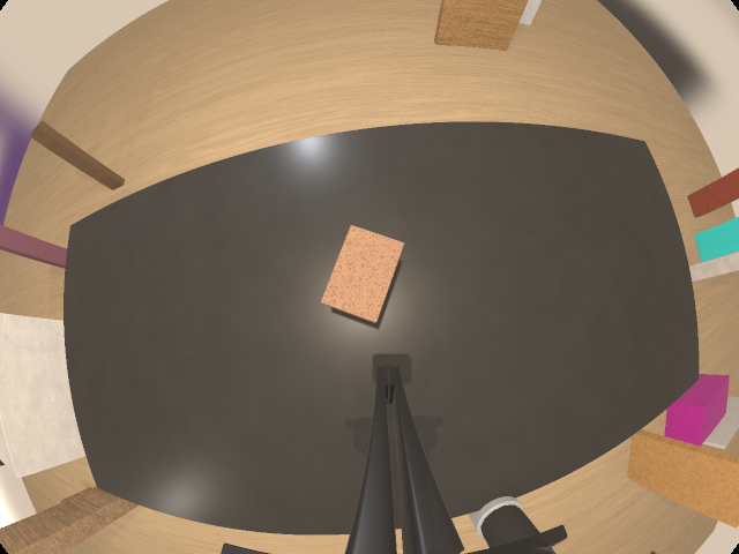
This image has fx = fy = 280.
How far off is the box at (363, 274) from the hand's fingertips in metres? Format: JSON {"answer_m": 0.193}
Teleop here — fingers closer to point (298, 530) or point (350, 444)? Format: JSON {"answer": "point (350, 444)"}
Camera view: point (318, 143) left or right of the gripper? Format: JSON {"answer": "left"}
